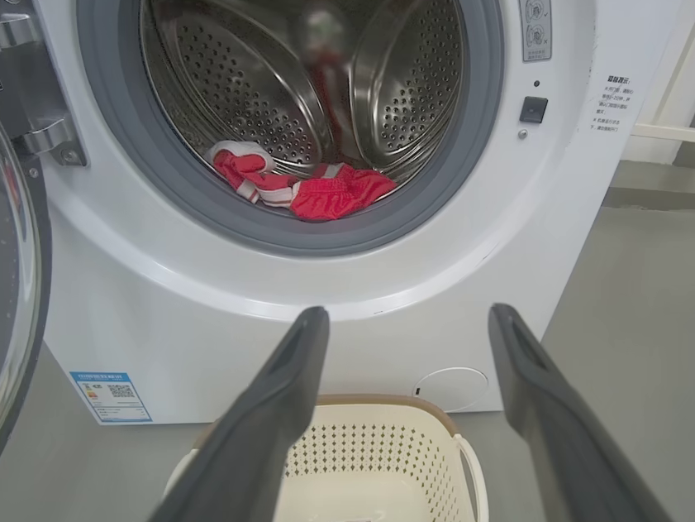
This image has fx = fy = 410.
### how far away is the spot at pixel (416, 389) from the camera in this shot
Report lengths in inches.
It's about 21.8in away.

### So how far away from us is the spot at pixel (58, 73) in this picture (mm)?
313mm, roughly.

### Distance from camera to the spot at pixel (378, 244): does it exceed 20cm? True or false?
True.

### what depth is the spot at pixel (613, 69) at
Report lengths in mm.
292mm.

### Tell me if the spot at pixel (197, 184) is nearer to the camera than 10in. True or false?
False.

